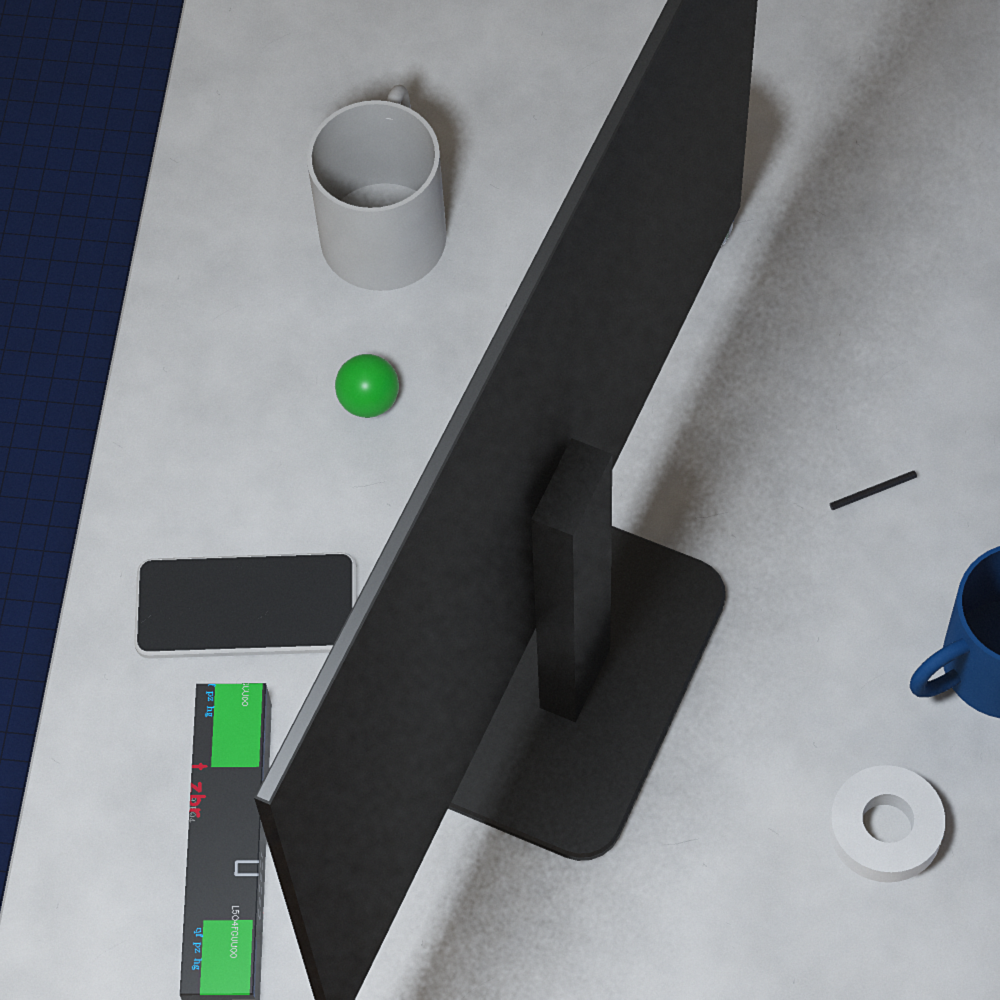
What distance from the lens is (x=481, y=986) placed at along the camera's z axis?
1739 mm

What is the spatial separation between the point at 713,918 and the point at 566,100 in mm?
613

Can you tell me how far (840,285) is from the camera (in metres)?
1.95

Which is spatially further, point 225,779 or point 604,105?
point 604,105

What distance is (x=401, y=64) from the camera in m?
2.05

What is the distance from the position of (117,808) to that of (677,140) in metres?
0.57

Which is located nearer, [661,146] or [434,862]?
[661,146]

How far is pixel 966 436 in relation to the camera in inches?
74.75

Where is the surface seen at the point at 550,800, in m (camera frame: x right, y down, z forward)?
(0.032, 0.188, 1.781)

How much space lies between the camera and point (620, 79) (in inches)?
80.15

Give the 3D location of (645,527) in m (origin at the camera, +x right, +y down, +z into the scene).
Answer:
(0.096, 0.018, 1.875)

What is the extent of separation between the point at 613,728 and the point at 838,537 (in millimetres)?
203

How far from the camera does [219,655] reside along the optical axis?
6.037 feet

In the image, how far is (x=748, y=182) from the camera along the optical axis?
1.99 meters

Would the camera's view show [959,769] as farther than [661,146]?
Yes

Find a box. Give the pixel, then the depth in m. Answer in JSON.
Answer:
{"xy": [226, 844], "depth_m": 1.746}

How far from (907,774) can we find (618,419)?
0.956ft

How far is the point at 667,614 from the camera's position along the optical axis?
1836mm
